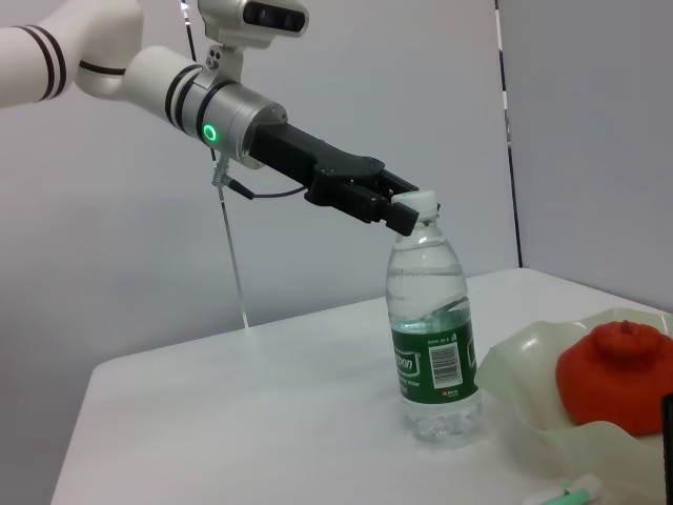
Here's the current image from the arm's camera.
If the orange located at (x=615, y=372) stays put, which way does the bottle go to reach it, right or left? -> right
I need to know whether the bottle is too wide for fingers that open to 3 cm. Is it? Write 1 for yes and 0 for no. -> 1
